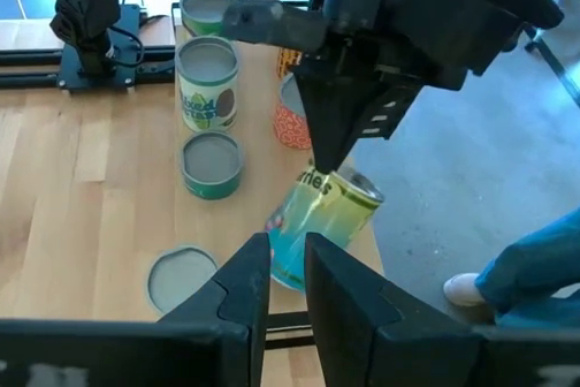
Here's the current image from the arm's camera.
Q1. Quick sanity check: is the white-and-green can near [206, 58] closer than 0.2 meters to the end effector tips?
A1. No

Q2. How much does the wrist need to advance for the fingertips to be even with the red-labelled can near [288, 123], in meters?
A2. Roughly 0.299 meters.

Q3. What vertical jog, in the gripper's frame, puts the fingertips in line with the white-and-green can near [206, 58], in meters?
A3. Move 0.046 meters up.

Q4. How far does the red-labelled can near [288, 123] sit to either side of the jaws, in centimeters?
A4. About 3.0 centimeters to the right.

